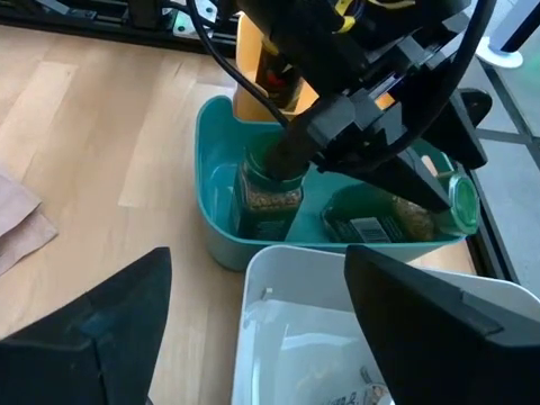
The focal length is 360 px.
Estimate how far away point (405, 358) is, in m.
0.077
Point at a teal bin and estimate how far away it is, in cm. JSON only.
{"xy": [225, 133], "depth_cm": 34.0}
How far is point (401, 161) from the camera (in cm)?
21.0
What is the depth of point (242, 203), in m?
0.262
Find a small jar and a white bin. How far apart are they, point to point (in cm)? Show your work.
Small jar: at (367, 215), depth ≈ 29.0 cm
White bin: at (303, 348), depth ≈ 27.7 cm
Difference across the image ≈ 11.5 cm
Depth difference = 29.0 − 27.7 = 1.3 cm
Distance = √(difference across the image² + depth difference²) = √(11.5² + 1.3²) = 11.6 cm
